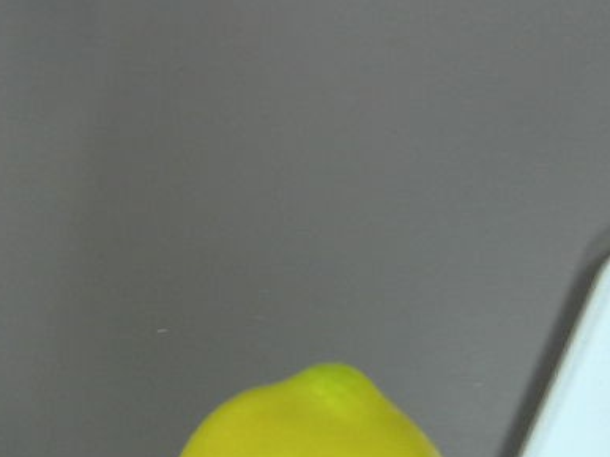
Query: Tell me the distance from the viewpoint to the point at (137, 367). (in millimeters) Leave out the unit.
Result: 409
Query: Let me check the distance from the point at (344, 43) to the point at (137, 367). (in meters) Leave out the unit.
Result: 0.211
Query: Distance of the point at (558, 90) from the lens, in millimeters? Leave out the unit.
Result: 402
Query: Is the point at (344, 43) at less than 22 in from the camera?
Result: Yep
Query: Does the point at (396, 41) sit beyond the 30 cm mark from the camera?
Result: Yep
